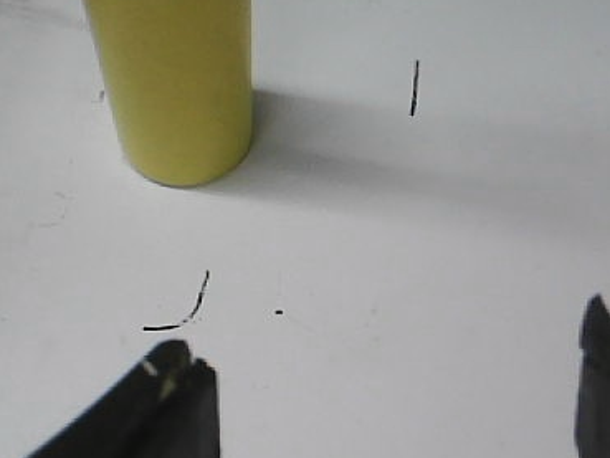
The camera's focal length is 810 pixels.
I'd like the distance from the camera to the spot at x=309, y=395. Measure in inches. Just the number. 13.6
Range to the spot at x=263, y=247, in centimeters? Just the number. 37.6
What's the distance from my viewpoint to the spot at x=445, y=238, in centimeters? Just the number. 38.3
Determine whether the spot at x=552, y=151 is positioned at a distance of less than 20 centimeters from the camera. no
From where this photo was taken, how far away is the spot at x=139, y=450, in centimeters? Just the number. 8.9
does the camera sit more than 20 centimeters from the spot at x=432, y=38 yes
